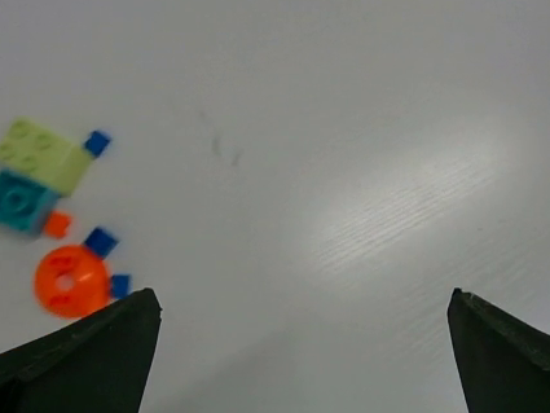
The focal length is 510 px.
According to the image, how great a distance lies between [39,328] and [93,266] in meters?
0.052

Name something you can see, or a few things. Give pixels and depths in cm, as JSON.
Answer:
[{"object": "yellow-green brick", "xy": [42, 154], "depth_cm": 33.4}, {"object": "teal brick", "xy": [17, 200], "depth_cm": 33.1}]

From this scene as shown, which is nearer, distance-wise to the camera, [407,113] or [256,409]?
[256,409]

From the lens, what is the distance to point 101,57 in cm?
36.5

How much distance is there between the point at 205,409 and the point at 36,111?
0.227m

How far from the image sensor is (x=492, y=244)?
0.352 meters

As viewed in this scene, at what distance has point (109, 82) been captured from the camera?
0.362m

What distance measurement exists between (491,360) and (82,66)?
1.109ft

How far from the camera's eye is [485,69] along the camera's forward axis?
375 mm

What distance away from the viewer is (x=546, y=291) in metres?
0.347

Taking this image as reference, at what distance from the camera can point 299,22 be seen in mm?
375

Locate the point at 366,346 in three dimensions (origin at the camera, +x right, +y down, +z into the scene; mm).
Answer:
(63, 96, 337)

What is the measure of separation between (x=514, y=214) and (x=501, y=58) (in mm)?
119

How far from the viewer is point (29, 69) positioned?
36.2cm

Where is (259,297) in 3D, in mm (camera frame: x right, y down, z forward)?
(-10, 61, 341)

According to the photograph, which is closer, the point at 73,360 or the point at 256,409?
the point at 73,360

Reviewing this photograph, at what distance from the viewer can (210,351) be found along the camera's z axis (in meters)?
0.334

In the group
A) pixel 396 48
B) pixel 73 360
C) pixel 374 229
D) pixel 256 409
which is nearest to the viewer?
pixel 73 360
